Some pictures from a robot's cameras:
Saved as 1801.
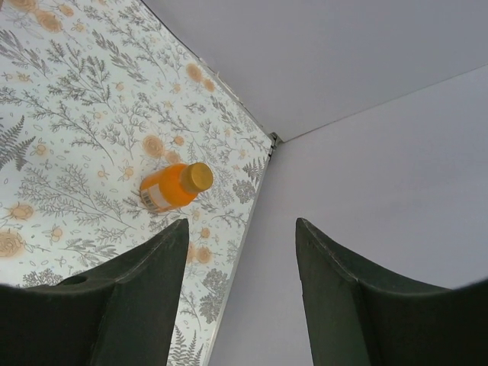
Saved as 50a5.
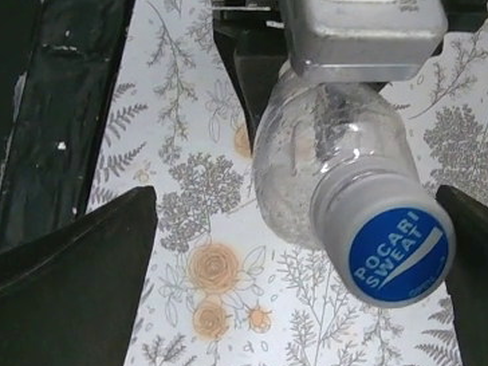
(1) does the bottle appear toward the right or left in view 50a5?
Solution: Right.
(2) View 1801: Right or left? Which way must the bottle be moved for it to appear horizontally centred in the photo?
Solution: Right.
